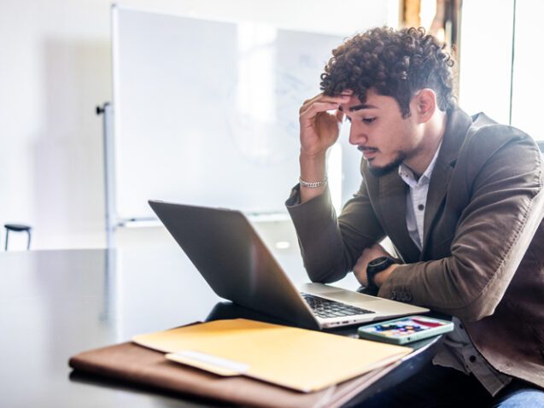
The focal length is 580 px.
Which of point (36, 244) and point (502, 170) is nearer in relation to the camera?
point (502, 170)

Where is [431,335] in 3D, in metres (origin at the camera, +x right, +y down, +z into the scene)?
(0.19, 0.16, 0.69)

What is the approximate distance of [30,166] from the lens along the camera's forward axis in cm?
286

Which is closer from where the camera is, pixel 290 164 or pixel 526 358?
pixel 526 358

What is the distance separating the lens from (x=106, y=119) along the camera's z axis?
2825 mm

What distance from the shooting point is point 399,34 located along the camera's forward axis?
1276mm

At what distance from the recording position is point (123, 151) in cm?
287

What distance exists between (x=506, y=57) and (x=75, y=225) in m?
2.52

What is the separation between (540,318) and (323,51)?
259 cm

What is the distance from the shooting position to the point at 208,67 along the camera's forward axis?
3030 mm

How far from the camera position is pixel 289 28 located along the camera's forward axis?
3228 mm

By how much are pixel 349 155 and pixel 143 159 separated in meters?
1.24

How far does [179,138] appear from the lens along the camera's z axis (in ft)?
9.79

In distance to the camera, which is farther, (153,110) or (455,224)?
(153,110)

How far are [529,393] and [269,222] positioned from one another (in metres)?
2.48

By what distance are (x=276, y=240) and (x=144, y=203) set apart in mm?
804

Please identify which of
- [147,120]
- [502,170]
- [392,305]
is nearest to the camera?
[392,305]

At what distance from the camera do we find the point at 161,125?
9.65ft

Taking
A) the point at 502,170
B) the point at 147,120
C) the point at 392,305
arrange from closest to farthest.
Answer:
the point at 392,305 → the point at 502,170 → the point at 147,120

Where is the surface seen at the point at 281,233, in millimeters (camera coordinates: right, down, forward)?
(55, 169, 3362)

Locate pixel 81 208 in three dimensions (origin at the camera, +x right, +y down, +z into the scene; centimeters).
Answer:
(-95, 2, 296)

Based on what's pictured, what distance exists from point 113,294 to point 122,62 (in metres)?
2.06

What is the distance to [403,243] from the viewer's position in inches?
49.8
